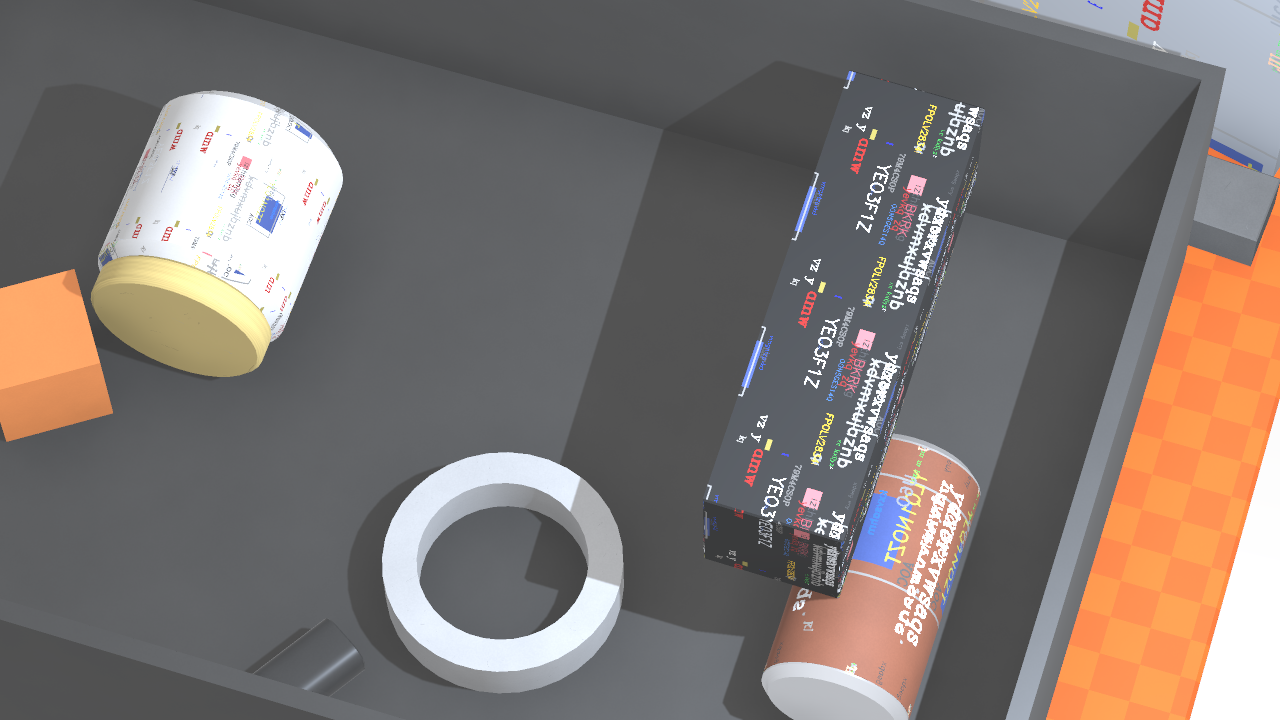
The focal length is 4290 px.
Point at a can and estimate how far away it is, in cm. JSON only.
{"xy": [879, 597], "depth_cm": 183.8}
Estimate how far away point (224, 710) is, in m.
1.735
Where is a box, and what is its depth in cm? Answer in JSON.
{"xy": [842, 334], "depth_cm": 180.7}
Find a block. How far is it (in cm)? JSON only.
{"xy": [1232, 210], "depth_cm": 197.3}
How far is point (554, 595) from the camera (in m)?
1.911
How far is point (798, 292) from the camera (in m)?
1.814
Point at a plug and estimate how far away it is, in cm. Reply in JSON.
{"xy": [316, 661], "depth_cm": 187.5}
